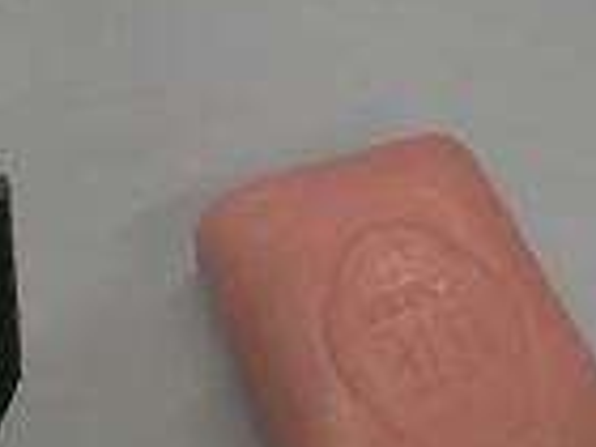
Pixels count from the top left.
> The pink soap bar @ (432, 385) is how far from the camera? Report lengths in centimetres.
14.3 cm
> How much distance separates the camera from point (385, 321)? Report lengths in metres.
0.147 m
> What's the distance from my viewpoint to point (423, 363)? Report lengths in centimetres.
14.4 cm
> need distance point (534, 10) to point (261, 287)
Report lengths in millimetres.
113 mm
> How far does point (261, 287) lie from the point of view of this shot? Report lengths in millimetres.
149 mm
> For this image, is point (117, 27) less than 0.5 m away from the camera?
yep
